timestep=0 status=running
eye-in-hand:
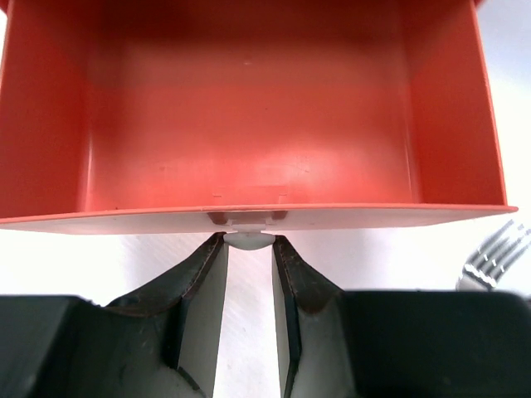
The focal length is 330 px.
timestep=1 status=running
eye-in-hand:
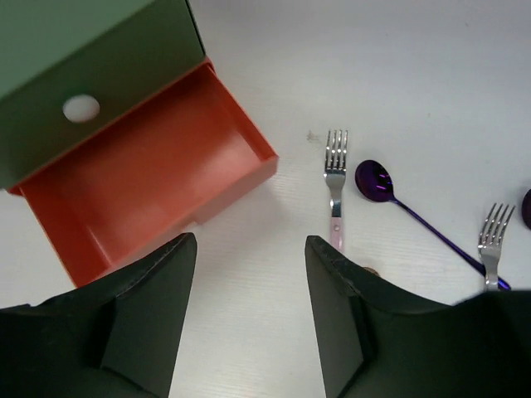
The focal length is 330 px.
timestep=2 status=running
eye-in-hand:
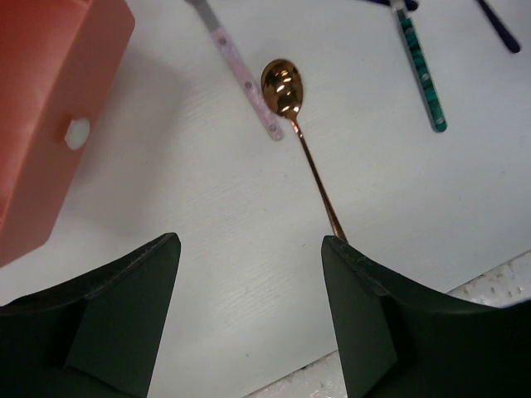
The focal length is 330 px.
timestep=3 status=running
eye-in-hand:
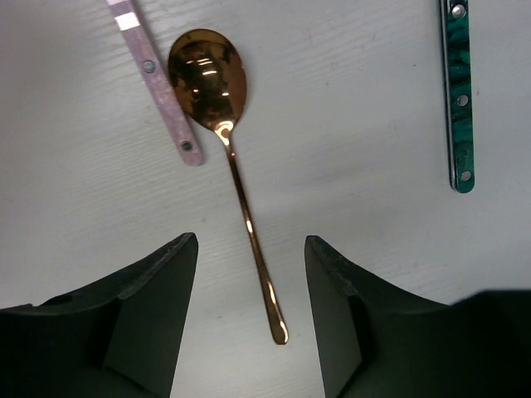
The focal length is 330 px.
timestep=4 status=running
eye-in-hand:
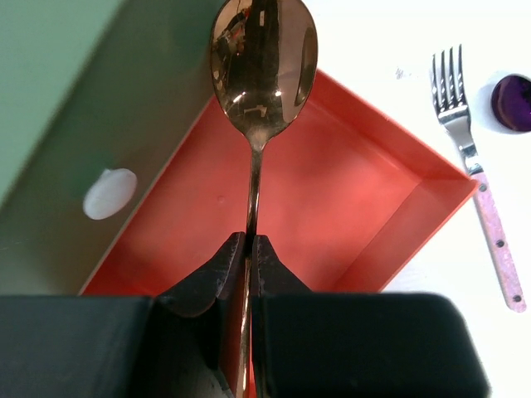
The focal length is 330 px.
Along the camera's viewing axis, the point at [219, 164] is 8.6 in out.
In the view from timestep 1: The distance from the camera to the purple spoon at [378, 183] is 13.9 in.
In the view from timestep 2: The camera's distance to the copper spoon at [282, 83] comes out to 11.4 in.
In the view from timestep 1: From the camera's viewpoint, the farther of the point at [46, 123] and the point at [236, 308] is the point at [236, 308].
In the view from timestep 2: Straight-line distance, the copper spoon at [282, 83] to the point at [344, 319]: 9.1 in.
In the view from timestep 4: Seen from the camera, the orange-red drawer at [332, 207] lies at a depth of 8.4 in.
